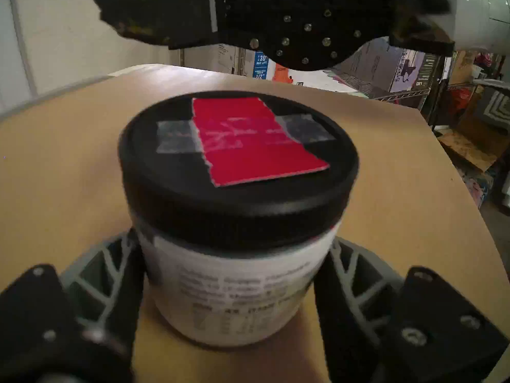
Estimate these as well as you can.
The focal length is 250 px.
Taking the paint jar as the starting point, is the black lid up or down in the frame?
Up.
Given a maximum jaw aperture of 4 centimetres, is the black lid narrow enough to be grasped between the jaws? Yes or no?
No.
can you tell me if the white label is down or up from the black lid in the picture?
Down.
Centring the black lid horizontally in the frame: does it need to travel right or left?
Right.
